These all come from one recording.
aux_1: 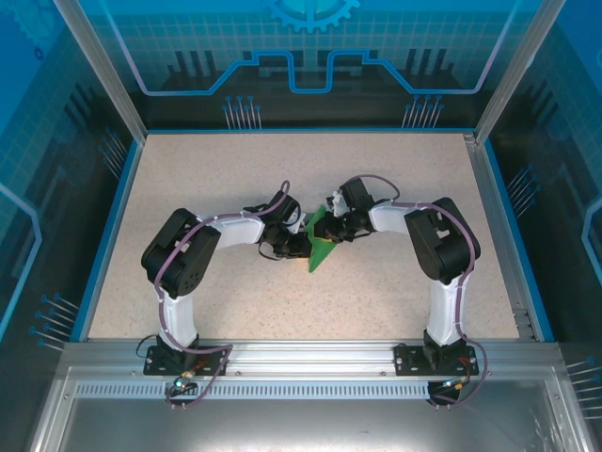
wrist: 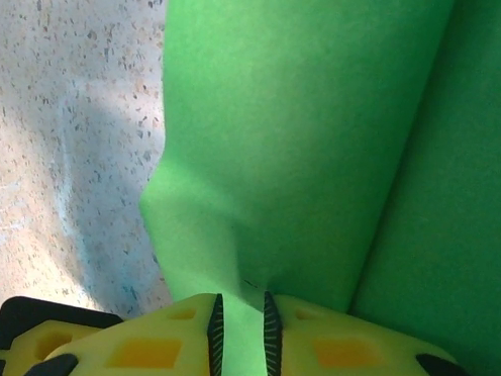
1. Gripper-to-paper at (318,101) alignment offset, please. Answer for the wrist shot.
right by 1.3 cm and up by 5.1 cm
